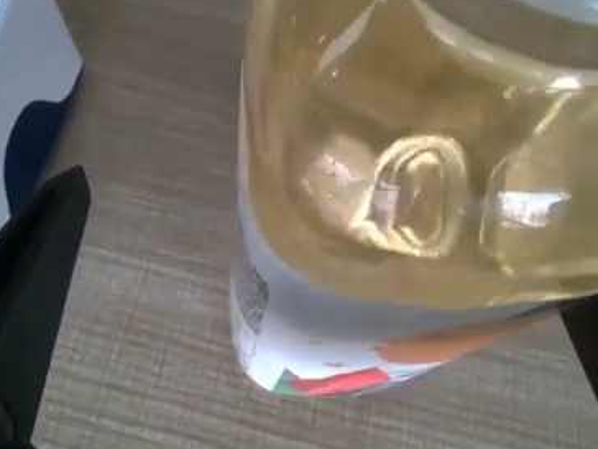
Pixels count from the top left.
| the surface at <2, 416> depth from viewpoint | 7.5 centimeters. |
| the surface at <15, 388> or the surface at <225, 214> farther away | The surface at <225, 214>. |
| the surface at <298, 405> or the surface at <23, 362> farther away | The surface at <298, 405>. |
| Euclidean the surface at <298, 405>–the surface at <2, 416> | 12.3 centimeters. |
